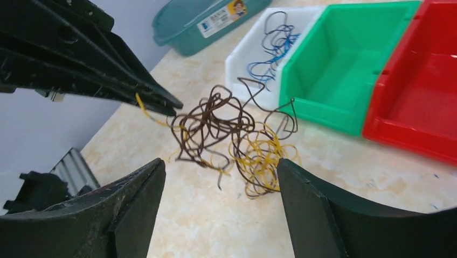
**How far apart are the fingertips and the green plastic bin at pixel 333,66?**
Estimated at 32.6 centimeters.

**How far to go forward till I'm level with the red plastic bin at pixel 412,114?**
12.3 centimeters ahead.

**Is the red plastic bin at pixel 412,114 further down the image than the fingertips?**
Nope.

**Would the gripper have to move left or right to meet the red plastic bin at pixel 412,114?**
Going by the photo, right.

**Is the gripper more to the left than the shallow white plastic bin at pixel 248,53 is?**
yep

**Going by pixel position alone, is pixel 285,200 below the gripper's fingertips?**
Yep.

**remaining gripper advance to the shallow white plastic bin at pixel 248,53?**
That'd be 30.6 centimeters.

